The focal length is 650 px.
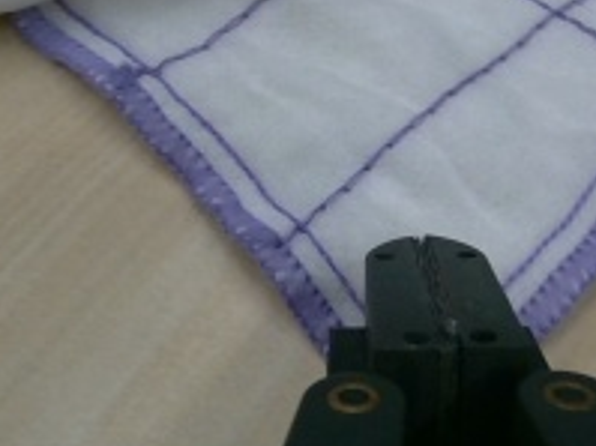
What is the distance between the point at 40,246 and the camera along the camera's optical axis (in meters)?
0.121

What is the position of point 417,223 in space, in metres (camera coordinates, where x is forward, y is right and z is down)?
(0.106, 0.020, 0.000)

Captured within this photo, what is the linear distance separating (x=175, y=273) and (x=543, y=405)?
7.1 cm

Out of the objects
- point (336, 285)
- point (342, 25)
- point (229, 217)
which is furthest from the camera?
point (342, 25)

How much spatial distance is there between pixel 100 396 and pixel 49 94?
0.063m

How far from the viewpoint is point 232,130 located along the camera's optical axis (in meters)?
0.132

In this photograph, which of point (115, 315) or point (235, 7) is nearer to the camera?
point (115, 315)

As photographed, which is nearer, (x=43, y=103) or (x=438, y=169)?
(x=438, y=169)

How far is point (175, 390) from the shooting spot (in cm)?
10.9

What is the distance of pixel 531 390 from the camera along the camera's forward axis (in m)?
0.068

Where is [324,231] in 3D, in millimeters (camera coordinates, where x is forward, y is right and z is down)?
(102, 4, 1)

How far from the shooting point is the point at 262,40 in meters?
0.144

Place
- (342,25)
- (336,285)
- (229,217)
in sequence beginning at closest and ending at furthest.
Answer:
(336,285)
(229,217)
(342,25)

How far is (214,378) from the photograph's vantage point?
4.30 inches

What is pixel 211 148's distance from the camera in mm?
130

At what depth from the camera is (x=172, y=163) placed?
129mm

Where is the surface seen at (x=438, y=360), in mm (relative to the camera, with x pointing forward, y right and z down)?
(75, 17, 16)

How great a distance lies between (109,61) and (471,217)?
82mm

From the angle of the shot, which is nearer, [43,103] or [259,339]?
[259,339]

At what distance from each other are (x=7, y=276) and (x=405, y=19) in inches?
3.81

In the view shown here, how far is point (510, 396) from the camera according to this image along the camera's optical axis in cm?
7.3

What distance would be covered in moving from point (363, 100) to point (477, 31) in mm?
37
